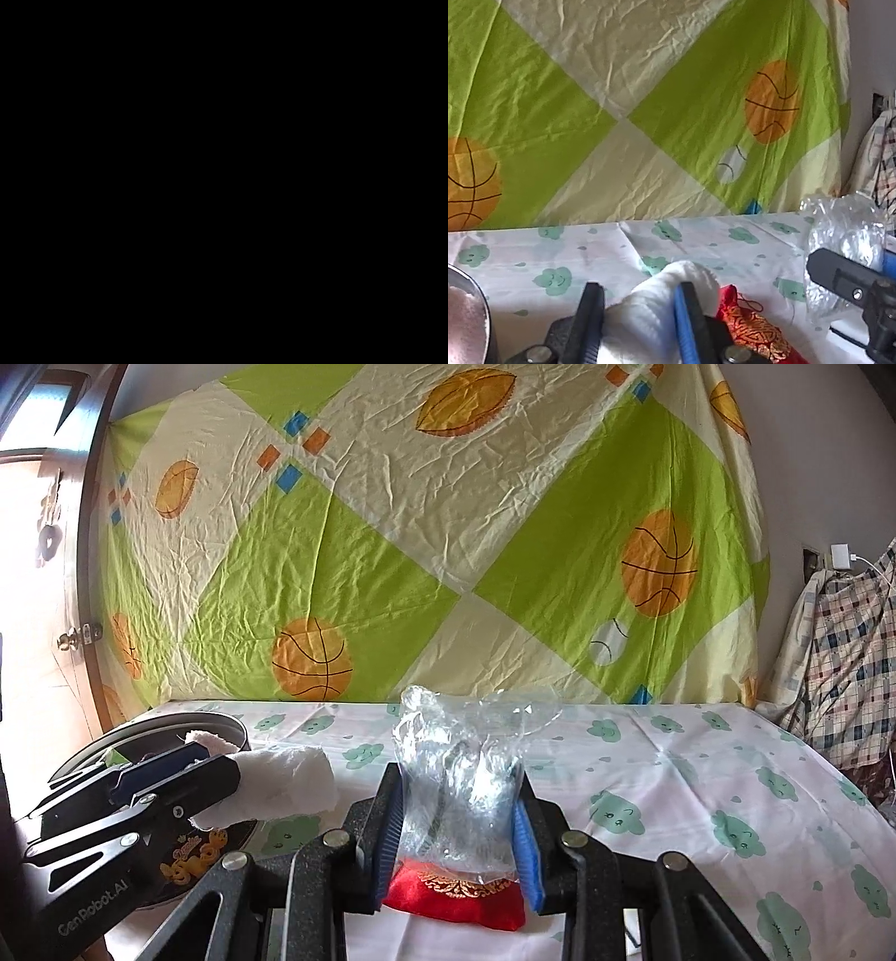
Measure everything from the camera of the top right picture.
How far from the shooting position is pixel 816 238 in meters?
0.160

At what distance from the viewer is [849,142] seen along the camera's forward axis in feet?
2.351

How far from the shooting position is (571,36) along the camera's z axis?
0.405m

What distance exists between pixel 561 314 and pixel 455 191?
0.845 ft

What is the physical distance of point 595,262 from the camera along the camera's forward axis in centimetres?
38.7

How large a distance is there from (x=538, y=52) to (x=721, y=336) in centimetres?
42.0

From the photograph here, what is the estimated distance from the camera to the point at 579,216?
502 mm

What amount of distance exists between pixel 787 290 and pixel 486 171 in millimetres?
419

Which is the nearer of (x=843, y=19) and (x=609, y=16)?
(x=609, y=16)

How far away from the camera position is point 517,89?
391 mm

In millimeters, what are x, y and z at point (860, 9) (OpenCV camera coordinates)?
(487, -444, 653)

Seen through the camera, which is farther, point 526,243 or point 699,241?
point 699,241

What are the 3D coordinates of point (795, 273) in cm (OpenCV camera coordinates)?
(16.2, 11.4, 39.1)

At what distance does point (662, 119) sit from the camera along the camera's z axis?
20.13 inches

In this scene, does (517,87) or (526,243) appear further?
(526,243)

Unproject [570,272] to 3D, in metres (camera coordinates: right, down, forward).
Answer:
(-0.117, 0.104, 0.358)

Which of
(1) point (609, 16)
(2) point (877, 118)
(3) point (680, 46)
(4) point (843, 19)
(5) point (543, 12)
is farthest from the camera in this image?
(2) point (877, 118)

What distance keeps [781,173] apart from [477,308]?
1.909ft

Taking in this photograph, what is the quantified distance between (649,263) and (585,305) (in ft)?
0.969

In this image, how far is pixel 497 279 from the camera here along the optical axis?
31.9cm

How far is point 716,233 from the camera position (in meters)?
0.517

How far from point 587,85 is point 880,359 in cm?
44.3

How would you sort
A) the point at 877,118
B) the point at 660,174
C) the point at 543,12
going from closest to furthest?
the point at 543,12, the point at 660,174, the point at 877,118
